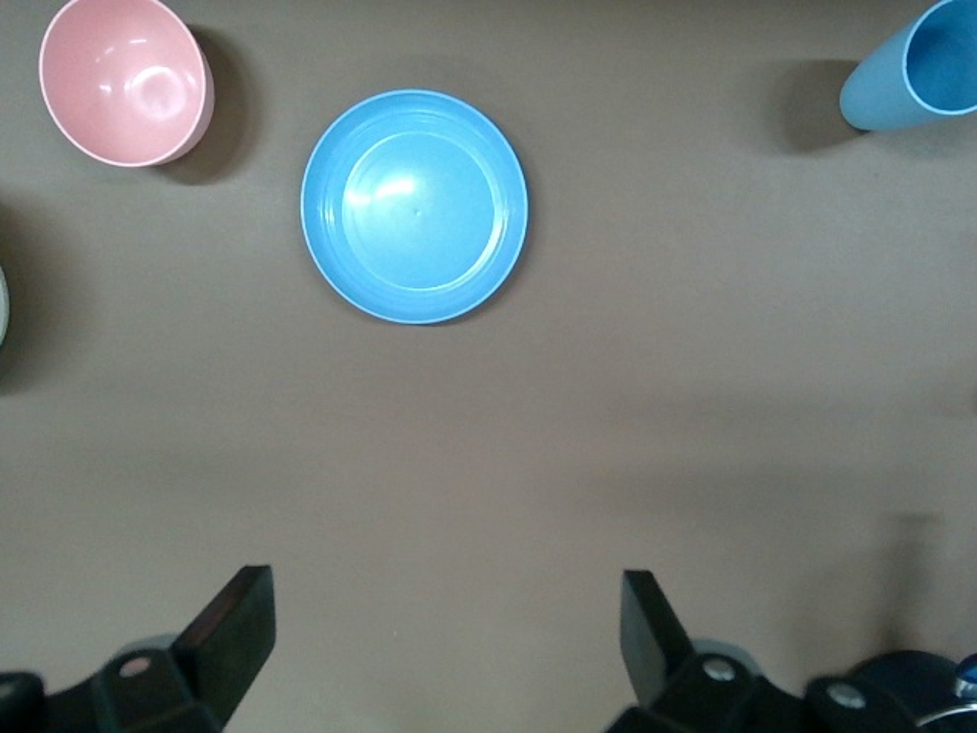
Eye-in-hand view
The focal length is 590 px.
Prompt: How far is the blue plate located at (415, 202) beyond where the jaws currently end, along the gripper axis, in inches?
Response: 15.2 inches

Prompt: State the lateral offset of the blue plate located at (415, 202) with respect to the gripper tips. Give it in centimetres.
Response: Left: 5.4 centimetres

